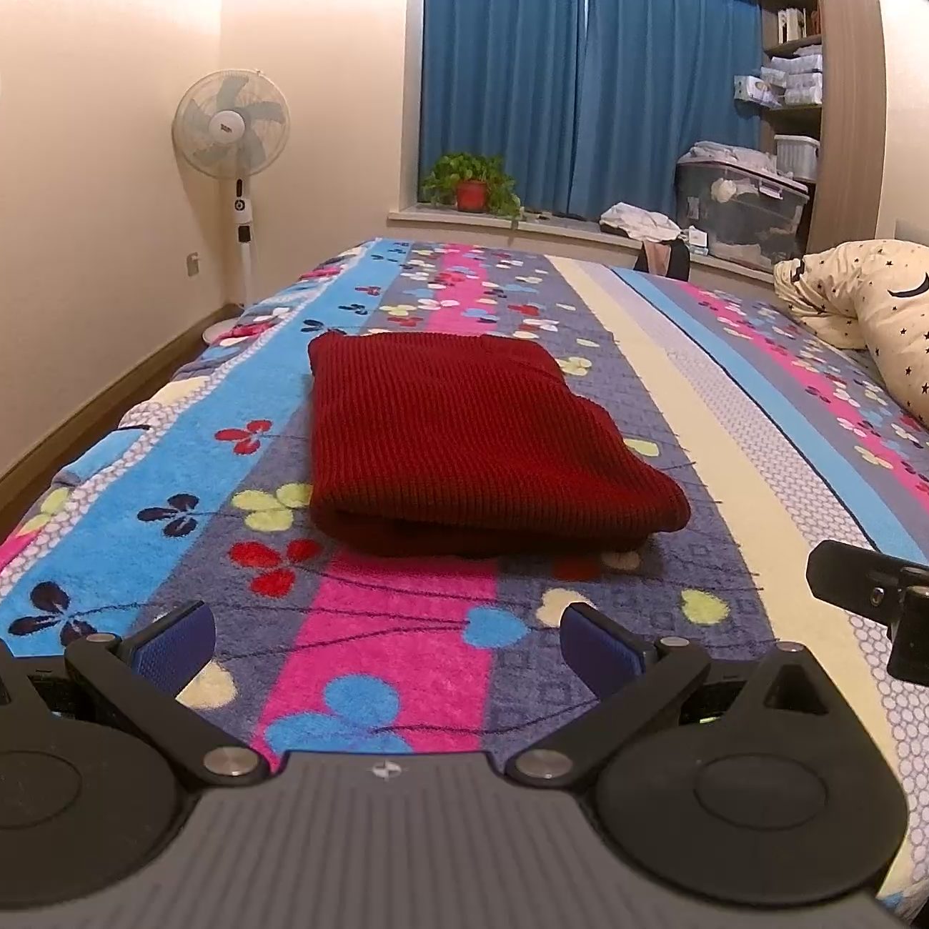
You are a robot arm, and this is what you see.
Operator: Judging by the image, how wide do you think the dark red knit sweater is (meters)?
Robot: about 0.235 m
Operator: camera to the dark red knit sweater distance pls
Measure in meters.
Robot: about 0.372 m
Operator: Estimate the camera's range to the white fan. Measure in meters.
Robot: about 1.526 m
